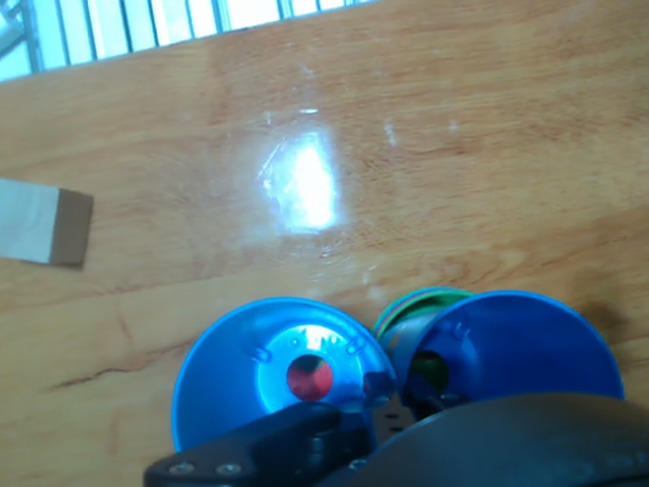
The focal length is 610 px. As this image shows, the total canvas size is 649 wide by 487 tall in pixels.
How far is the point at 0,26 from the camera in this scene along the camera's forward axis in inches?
16.07

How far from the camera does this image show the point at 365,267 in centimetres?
41.9

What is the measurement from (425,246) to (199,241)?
0.511ft

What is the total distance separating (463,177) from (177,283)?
209 millimetres

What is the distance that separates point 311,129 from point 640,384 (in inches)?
10.83

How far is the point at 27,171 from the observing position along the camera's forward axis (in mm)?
427

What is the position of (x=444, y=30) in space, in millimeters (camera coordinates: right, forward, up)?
(80, 420, 144)

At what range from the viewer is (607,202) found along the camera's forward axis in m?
0.41

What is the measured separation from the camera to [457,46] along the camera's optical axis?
1.375 feet

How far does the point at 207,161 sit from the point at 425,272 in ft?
0.55

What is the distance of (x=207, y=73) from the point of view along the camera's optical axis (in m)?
0.42

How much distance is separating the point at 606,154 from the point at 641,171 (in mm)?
25

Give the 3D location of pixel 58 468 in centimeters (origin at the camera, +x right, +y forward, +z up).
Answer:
(-18.7, 42.3, -15.9)

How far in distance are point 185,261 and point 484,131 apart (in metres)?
0.22

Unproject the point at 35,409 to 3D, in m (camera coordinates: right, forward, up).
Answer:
(-0.204, 0.424, -0.117)

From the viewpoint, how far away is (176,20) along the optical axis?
1.405 ft

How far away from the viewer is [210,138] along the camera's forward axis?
42.4 cm

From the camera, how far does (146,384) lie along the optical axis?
16.62 inches
